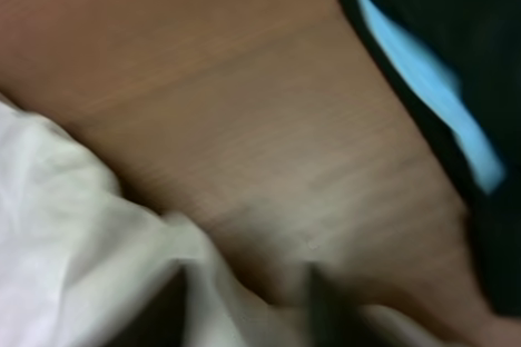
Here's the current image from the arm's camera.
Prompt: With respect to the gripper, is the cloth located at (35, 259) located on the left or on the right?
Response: left

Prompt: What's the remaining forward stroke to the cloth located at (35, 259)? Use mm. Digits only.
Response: 68

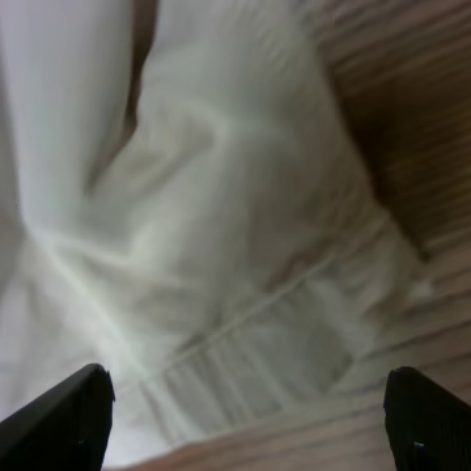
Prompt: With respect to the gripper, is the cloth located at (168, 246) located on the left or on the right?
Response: left

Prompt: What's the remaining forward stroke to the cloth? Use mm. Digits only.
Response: 45

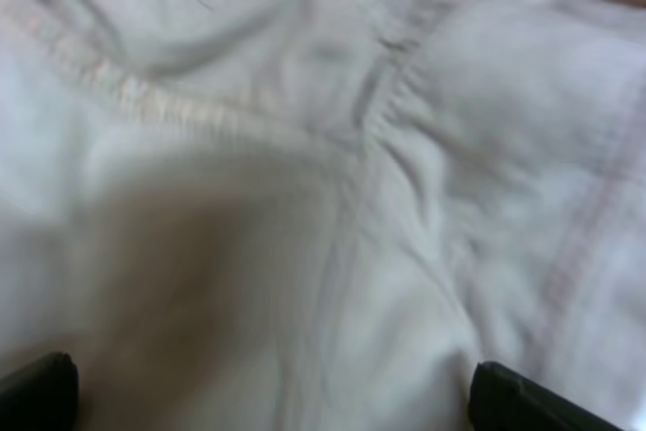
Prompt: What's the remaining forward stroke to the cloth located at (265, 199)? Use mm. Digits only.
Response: 30

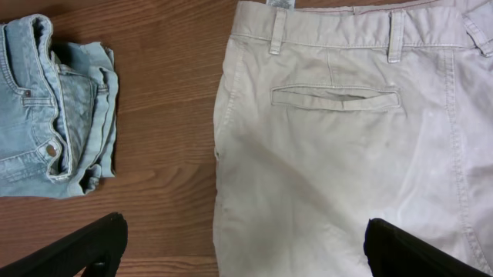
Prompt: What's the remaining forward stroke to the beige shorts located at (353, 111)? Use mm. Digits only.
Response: 221

